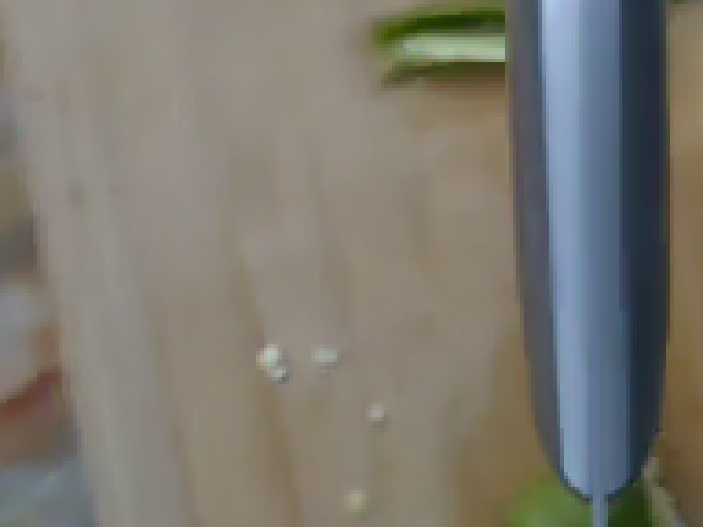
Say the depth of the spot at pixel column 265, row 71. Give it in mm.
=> Estimated at 346 millimeters.
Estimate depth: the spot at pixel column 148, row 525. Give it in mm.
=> It's roughly 361 millimeters from the lens.
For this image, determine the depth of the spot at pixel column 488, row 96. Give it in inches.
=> Around 13.4 inches.
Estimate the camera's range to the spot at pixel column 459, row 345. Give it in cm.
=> It's about 34.9 centimeters away.
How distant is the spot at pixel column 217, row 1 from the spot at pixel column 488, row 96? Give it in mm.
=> ~59 millimeters
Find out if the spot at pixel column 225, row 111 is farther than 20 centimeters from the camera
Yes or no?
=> yes
